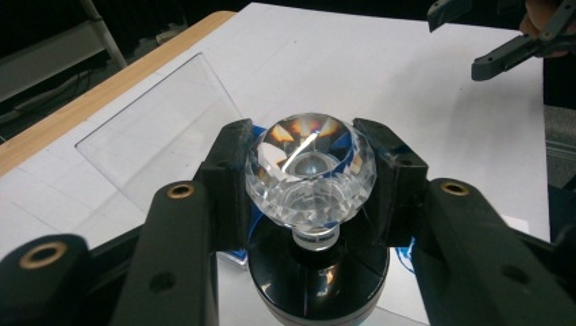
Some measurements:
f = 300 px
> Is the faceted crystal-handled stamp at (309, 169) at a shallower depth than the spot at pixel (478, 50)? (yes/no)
Yes
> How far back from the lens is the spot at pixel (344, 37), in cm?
47.1 cm
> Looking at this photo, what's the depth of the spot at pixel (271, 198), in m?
0.085 m
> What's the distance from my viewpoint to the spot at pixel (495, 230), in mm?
63 mm
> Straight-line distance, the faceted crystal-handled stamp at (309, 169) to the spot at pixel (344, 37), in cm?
44.4 cm
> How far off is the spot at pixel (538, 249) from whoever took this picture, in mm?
69 mm
